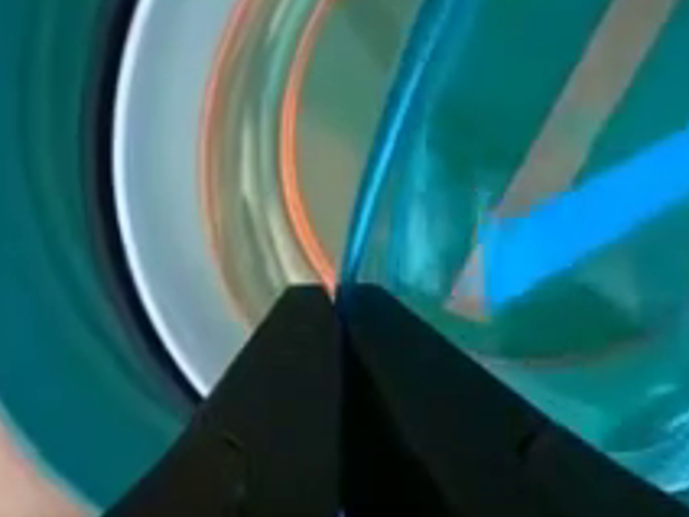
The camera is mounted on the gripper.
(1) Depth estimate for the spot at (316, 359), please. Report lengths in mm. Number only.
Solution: 86
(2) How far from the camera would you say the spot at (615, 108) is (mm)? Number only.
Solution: 208
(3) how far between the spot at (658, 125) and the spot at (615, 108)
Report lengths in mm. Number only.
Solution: 9
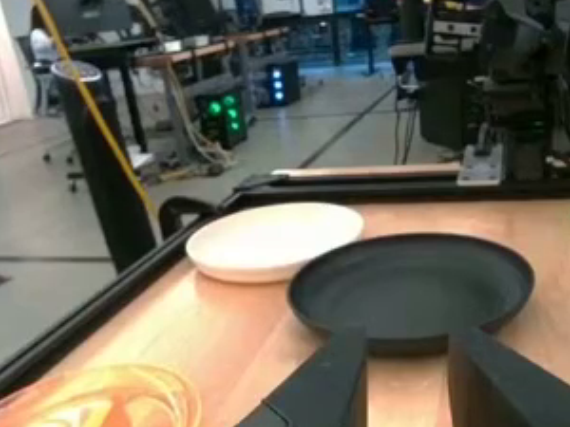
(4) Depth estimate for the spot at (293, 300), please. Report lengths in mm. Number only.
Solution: 494
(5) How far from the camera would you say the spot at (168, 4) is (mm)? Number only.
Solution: 5129
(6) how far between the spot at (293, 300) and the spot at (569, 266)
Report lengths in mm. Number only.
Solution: 245
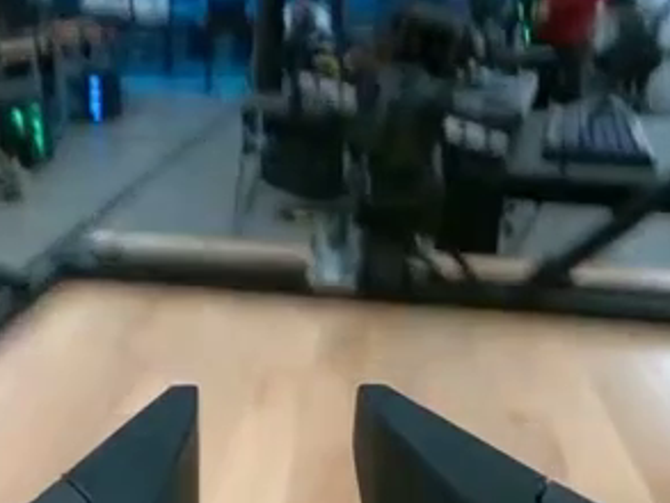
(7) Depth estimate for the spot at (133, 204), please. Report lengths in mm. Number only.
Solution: 4278
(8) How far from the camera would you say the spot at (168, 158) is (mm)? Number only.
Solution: 5443
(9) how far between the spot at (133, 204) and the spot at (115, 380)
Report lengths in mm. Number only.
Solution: 3828
